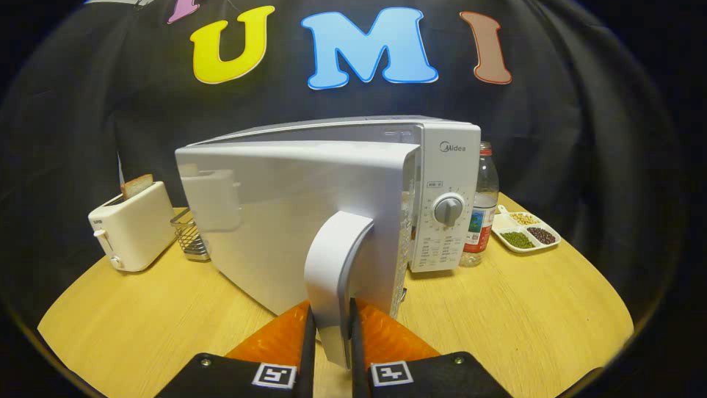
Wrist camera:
Between the white toaster at (132,235) and the surface at (158,67), which is at greater depth?
The surface at (158,67).
please estimate depth for the white microwave at (444,175)
Give it in inches. No need to be exact.
10 in.
Answer this for the image: the round wooden table at (517,330) closer to the camera than the plastic bottle at (483,209)? Answer yes or no.
Yes.
Seen from the camera, which is farther off, the surface at (447,189) or the surface at (254,73)?
The surface at (254,73).
Tell me the distance from the viewpoint to the surface at (380,105). Give it in inches. No need to be exact.
23 in.
camera to the surface at (371,244) distance pls
Give it in inches. No need to be exact.
5 in.
camera to the surface at (223,288) distance pls
Give it in inches. No need to be exact.
13 in.
At what distance from the camera does the surface at (340,217) appear? Give it in inches. No need to be exact.
5 in.
